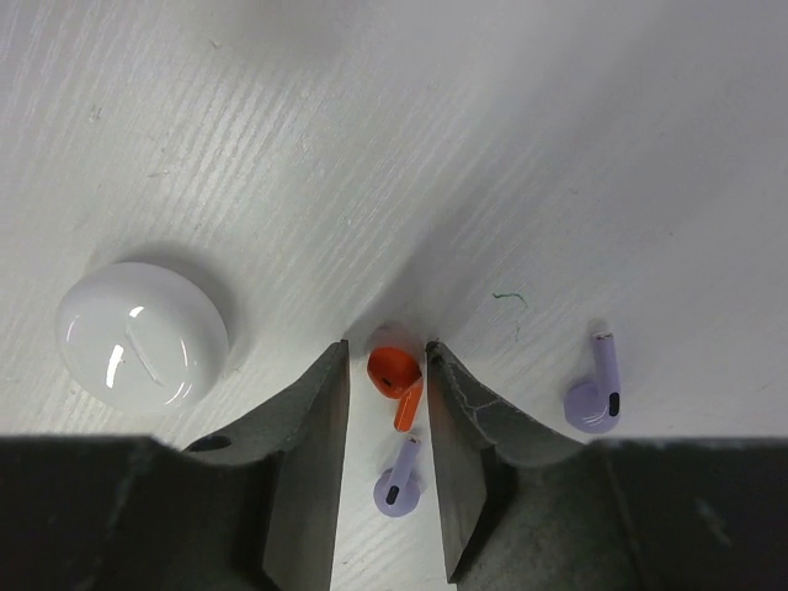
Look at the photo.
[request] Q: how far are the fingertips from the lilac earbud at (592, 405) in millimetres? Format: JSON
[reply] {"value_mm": 64}
